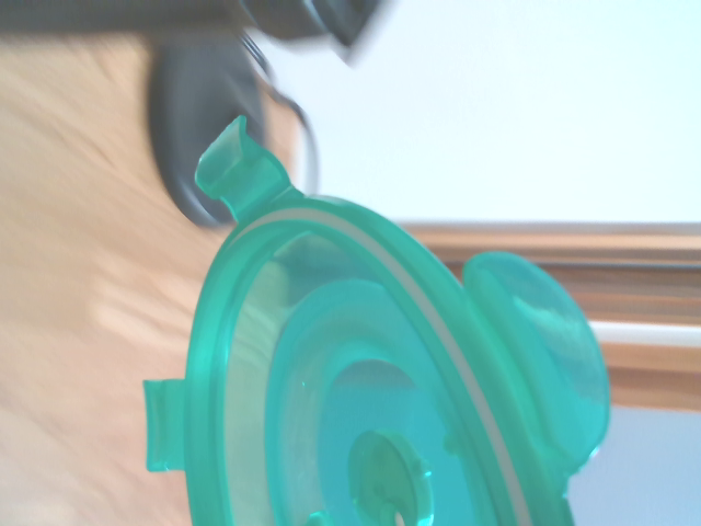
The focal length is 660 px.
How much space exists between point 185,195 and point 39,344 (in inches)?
6.00

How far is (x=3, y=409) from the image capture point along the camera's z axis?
0.345m

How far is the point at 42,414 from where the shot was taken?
1.214ft

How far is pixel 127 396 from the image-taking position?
1.440ft

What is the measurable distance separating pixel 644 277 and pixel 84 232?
1663mm

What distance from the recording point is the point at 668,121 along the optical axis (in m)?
0.622

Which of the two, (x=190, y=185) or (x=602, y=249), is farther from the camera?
(x=602, y=249)

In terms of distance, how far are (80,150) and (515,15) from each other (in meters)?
0.334

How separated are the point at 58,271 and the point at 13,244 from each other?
0.034 m

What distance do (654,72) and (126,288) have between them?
450mm

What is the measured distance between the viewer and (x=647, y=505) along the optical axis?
1972 millimetres

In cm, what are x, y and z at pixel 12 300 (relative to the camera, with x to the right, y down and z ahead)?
(-17.7, 2.3, 35.0)

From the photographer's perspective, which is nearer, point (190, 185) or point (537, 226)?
point (190, 185)

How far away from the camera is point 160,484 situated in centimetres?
47.5

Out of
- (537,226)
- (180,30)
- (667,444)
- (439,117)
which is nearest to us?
(180,30)

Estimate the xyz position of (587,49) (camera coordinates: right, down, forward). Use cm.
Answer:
(19.0, -16.7, 54.0)

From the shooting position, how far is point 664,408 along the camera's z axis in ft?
6.349

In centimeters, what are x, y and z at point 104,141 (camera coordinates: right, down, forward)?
(-15.3, -7.1, 41.5)

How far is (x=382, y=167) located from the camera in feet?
2.673

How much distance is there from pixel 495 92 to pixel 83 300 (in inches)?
16.06

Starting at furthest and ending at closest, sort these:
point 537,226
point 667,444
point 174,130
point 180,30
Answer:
point 667,444, point 537,226, point 174,130, point 180,30

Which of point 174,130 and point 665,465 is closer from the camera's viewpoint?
point 174,130

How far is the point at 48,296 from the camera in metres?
0.374
